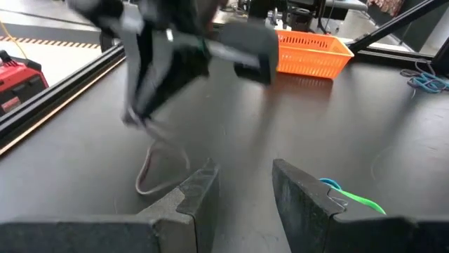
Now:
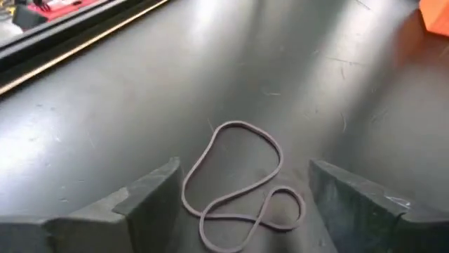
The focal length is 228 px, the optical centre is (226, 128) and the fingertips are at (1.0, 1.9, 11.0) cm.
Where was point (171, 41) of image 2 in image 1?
[109, 106]
